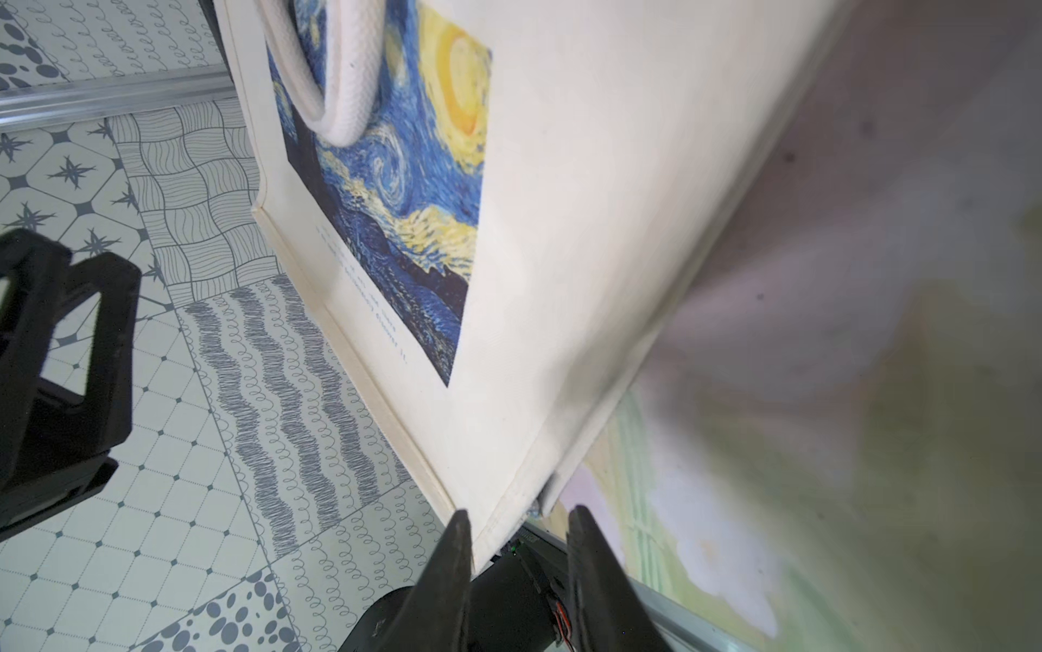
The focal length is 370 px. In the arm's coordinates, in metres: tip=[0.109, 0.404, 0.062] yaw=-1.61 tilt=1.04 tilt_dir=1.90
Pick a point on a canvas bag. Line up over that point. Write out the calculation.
Canvas bag: at (490, 245)
Going straight down, the gripper lands at: (650, 433)
Offset right in the picture ≈ -0.056 m
Offset up in the picture ≈ 0.041 m
Picture right, in the arm's axes = (cos(yaw), sin(yaw)) = (cos(-1.61), sin(-1.61)) = (-0.039, -0.999)
Picture up, in the arm's axes = (-sin(yaw), cos(yaw)) = (0.999, -0.039)
Move = offset right × picture right + offset up × picture up = -0.056 × (-0.039, -0.999) + 0.041 × (0.999, -0.039) = (0.043, 0.054) m
New position = tip + move = (0.109, 0.404) + (0.043, 0.054) = (0.152, 0.458) m
Distance to move = √(0.043² + 0.054²) = 0.069 m
Lined up before the move (within 0.02 m)? 0.069 ≥ 0.02, so no
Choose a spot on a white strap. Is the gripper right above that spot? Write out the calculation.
White strap: at (334, 116)
Going straight down, the gripper lands at: (650, 433)
Offset right in the picture ≈ -0.138 m
Offset up in the picture ≈ 0.056 m
Picture right, in the arm's axes = (cos(yaw), sin(yaw)) = (cos(-1.61), sin(-1.61)) = (-0.039, -0.999)
Picture up, in the arm's axes = (-sin(yaw), cos(yaw)) = (0.999, -0.039)
Move = offset right × picture right + offset up × picture up = -0.138 × (-0.039, -0.999) + 0.056 × (0.999, -0.039) = (0.061, 0.136) m
New position = tip + move = (0.109, 0.404) + (0.061, 0.136) = (0.170, 0.540) m
Distance to move = √(0.061² + 0.136²) = 0.149 m
Lined up (within 0.02 m)? 0.149 ≥ 0.02, so no
